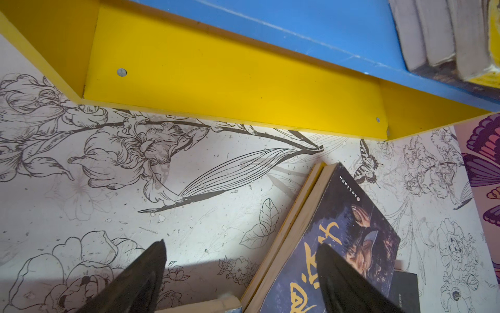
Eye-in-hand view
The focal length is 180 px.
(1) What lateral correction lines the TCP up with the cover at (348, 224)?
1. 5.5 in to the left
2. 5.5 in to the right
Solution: 2. 5.5 in to the right
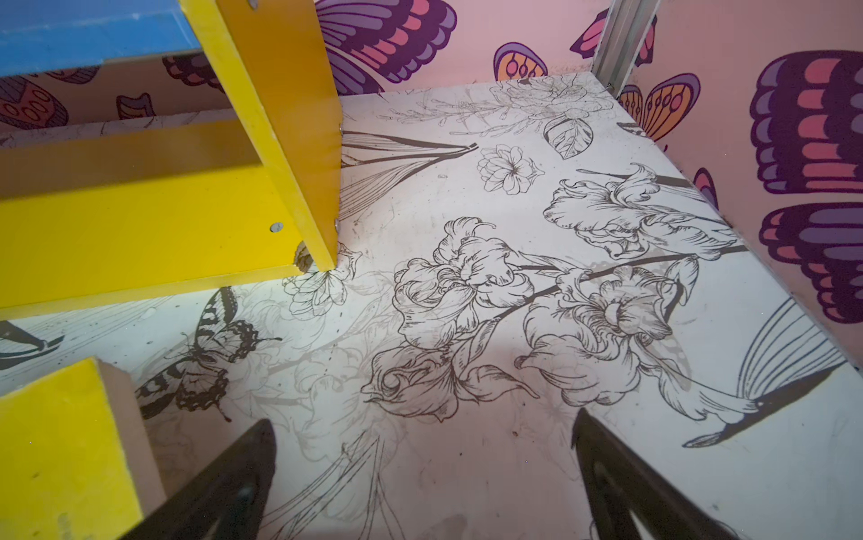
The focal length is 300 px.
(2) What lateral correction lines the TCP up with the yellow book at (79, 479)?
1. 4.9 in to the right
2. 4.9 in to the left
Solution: 2. 4.9 in to the left
